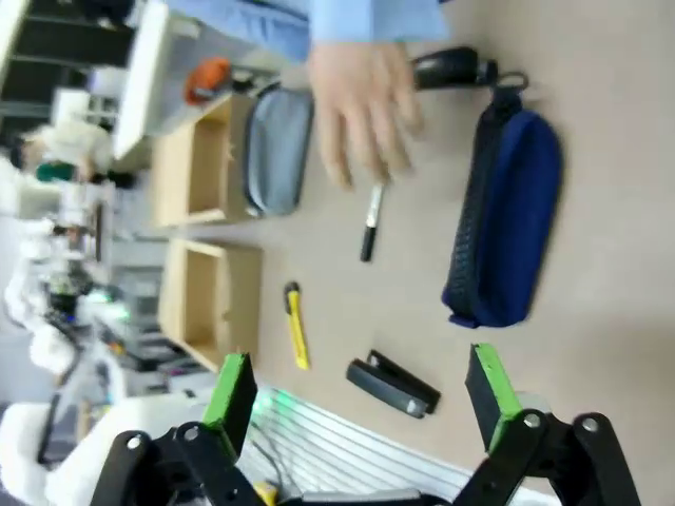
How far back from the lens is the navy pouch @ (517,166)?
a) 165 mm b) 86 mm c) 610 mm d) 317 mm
d) 317 mm
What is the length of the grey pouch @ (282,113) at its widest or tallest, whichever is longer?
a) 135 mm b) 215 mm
b) 215 mm
